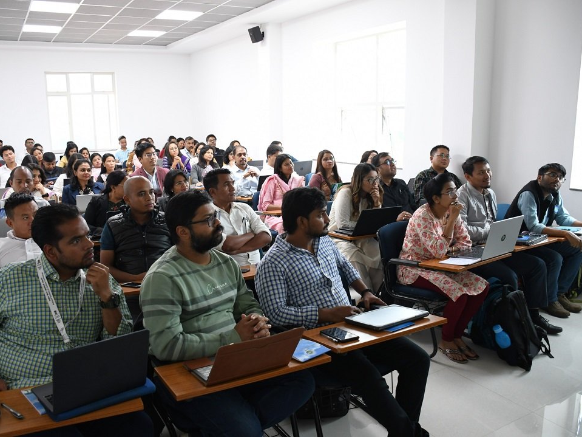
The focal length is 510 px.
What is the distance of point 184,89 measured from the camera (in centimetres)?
1373

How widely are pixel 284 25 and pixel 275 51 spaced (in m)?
0.46

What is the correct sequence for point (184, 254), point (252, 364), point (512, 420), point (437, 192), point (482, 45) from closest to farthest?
point (252, 364) → point (184, 254) → point (512, 420) → point (437, 192) → point (482, 45)

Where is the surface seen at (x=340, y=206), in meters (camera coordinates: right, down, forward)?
(0.40, -0.10, 4.18)

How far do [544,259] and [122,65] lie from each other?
1155 centimetres

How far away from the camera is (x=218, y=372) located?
5.47 feet

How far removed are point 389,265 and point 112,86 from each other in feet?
37.8

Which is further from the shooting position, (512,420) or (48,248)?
(512,420)

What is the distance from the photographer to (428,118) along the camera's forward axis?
21.1 ft

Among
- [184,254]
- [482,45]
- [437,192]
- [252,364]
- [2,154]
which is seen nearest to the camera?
[252,364]

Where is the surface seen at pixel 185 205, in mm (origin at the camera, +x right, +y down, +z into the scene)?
(-443, -56, 2133)

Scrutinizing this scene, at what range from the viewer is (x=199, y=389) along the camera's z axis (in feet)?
5.45

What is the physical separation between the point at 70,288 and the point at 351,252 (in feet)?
7.96

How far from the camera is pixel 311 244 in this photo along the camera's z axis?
2562 millimetres

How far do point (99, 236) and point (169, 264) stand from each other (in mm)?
2156

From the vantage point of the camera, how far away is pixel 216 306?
2102 mm

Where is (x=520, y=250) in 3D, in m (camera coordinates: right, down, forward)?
(1.71, 0.24, 3.86)

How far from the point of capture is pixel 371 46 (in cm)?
773

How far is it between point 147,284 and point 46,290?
0.37 m

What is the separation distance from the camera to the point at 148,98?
13.3 metres

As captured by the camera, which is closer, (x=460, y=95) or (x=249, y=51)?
(x=460, y=95)

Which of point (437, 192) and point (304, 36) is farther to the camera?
point (304, 36)

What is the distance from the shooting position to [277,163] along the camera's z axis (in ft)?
18.5
